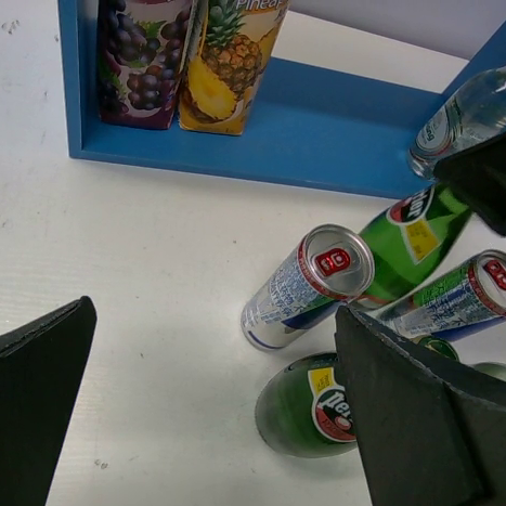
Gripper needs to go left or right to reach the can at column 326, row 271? right
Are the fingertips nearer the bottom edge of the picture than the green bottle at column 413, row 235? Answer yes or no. yes
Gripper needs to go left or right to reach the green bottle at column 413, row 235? right
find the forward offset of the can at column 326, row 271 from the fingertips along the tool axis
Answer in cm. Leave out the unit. 8.6
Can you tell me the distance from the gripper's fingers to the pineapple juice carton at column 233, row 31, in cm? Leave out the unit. 28.5
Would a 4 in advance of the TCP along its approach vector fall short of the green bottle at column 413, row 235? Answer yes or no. yes
